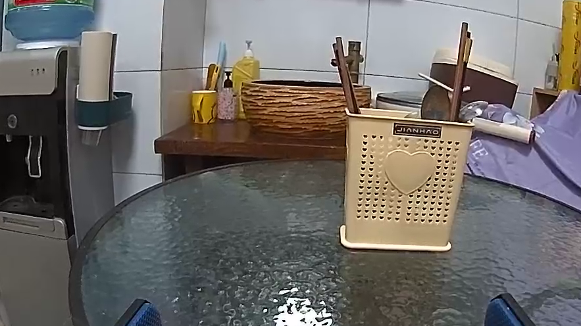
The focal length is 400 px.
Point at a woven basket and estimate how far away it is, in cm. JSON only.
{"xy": [297, 108], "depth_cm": 102.8}
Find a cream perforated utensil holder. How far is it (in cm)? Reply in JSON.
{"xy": [403, 164], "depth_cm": 43.4}
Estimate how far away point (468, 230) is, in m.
0.541
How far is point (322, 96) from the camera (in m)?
1.023
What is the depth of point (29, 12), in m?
0.727
